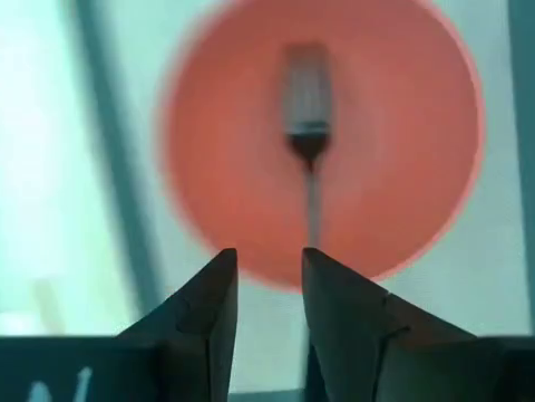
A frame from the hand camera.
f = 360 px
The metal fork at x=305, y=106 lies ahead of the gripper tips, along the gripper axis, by 12.4 centimeters.
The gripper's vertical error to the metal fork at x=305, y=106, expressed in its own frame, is 3.7 centimeters up.
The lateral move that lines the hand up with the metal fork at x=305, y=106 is 2.9 centimeters right.
